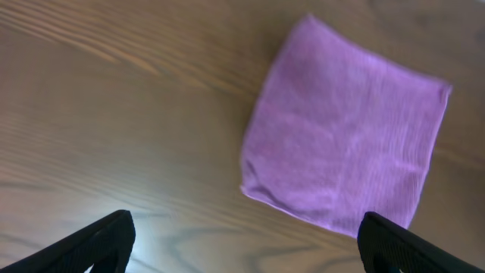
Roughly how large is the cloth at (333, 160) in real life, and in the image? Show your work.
True span ~ 29.6 cm
Endpoints: (309, 222), (377, 55)
Apparent span = sqrt((377 - 309)**2 + (222 - 55)**2) = 180 px
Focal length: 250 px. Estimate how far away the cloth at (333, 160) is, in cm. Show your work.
Distance = focal length * true span / apparent span = 250 * 29.6 / 180 = 41.1 cm
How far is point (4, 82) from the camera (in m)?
0.311
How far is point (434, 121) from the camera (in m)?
0.420
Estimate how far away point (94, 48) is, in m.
0.336
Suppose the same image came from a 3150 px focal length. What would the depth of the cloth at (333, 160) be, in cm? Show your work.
Distance = focal length * true span / apparent span = 3150 * 29.6 / 180 = 518.0 cm
